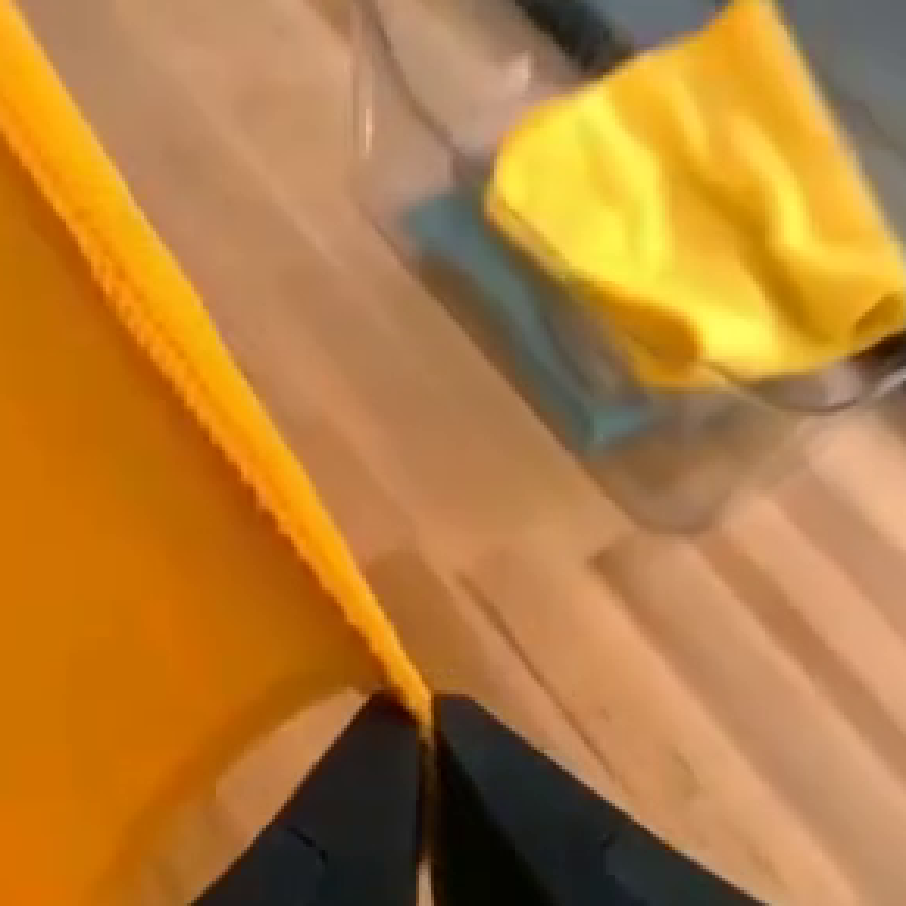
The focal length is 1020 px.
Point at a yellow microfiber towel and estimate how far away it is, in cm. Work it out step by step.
Location: (679, 192)
Opposite edges: (612, 73), (774, 376)
Size in pixels = sqrt((774 - 612)^2 + (376 - 73)^2) = 344 px
Physical size: about 15.3 cm
Distance = focal length * physical size / size in pixels = 1020 * 15.3 / 344 = 45.4 cm
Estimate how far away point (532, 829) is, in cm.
7.4
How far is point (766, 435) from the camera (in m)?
0.438
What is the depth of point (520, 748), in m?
0.091
